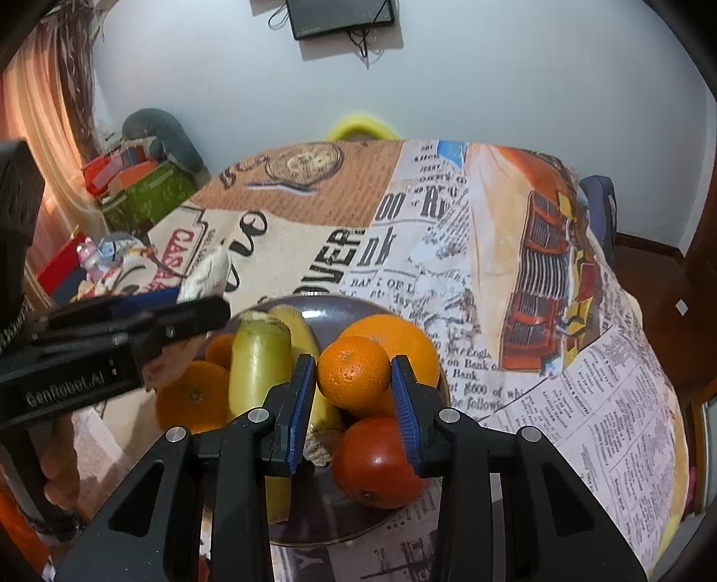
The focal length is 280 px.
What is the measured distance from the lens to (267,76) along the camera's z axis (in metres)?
0.890

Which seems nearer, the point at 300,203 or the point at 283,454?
the point at 283,454

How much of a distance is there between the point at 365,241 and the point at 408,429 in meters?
0.242

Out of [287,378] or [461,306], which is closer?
[287,378]

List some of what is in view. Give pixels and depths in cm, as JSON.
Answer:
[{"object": "red-orange fruit", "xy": [377, 466], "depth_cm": 10.5}, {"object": "banana", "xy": [309, 340], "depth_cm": 18.0}, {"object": "small mandarin", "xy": [354, 372], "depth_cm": 11.3}, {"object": "green fruit", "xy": [258, 367], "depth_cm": 13.5}]

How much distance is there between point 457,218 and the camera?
278 mm

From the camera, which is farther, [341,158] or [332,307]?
[341,158]

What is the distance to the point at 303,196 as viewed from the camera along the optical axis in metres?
0.377

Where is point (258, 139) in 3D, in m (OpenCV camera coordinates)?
(-0.445, -0.762, 1.135)

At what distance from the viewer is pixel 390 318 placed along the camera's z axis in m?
0.162

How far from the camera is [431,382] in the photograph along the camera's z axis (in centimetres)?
14.1

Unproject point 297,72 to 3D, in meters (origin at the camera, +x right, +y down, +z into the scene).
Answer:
(-0.223, -0.946, 0.869)

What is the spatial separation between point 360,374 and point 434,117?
115.3 cm

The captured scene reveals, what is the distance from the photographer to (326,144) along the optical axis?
457 millimetres

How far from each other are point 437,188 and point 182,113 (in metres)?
1.504

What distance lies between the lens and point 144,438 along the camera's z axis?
0.533 ft

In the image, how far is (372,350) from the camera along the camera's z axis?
0.391 ft

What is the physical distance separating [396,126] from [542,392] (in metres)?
1.141
